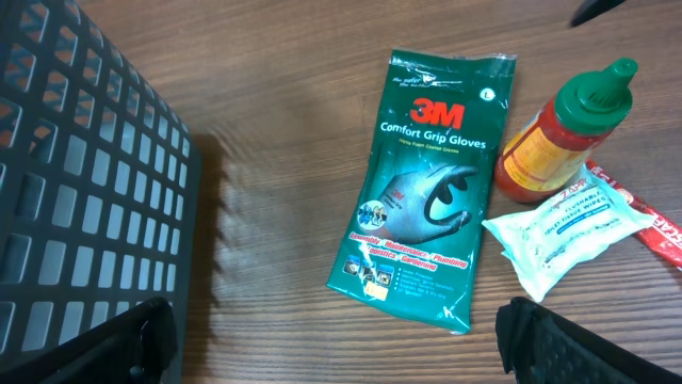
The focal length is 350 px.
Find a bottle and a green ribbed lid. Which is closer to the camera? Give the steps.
Bottle: at (546, 154), depth: about 26.4 cm
Green ribbed lid: at (593, 102), depth: about 21.8 cm
Comparison: 21.8 < 26.4
Answer: green ribbed lid
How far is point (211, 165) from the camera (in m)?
0.433
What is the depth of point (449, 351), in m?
0.323
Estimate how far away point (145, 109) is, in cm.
31.8
